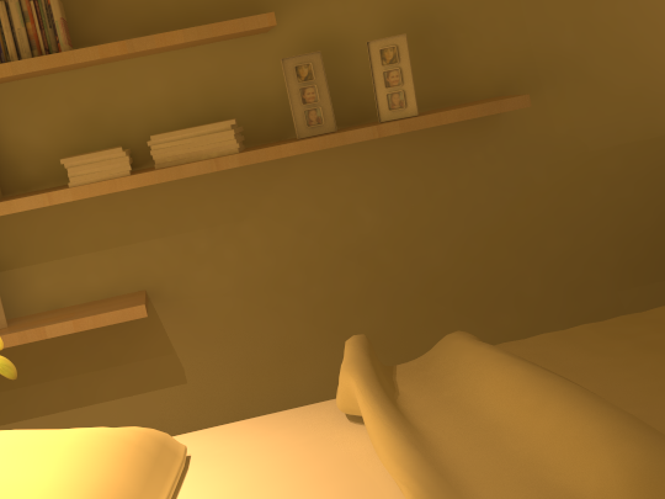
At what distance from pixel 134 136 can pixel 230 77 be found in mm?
376

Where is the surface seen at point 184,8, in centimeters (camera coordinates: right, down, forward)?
(-49, -79, 361)

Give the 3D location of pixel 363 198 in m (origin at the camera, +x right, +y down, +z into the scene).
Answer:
(0.11, -0.17, 3.78)

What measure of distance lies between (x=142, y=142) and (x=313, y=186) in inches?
23.4

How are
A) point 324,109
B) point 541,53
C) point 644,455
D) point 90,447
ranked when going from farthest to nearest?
point 541,53 → point 324,109 → point 90,447 → point 644,455

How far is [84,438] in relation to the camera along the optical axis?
84.8 inches

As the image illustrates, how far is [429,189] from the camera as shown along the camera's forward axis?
3.81 metres

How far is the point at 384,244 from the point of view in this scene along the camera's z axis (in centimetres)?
381

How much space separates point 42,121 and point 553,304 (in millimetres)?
1886

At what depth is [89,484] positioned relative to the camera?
1.93 metres

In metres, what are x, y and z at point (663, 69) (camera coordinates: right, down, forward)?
(1.17, -0.63, 3.89)

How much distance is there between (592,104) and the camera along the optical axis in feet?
12.7

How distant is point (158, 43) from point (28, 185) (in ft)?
2.25

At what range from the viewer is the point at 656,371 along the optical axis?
226 centimetres

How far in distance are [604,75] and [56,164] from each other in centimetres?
191

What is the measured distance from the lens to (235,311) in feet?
12.3

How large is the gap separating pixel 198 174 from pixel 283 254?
513mm

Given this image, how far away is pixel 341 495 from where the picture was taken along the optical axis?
2.01 m

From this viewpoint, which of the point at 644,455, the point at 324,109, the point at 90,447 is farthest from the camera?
the point at 324,109

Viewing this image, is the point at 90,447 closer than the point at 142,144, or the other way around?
the point at 90,447

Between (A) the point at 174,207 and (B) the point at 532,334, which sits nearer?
(A) the point at 174,207

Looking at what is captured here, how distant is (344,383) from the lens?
2.40 m

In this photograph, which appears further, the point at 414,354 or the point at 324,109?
the point at 414,354
